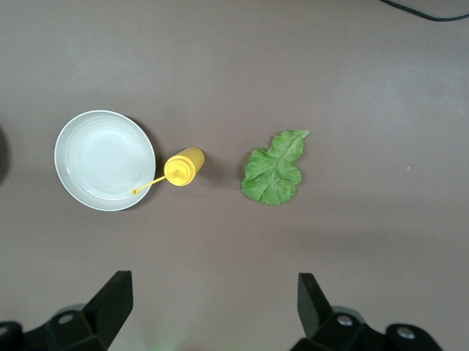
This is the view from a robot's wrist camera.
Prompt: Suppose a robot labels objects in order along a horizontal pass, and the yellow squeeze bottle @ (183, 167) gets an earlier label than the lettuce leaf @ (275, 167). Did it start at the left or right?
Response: left

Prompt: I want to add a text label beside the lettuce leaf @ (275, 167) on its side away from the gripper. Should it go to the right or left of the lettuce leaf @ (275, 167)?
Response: right

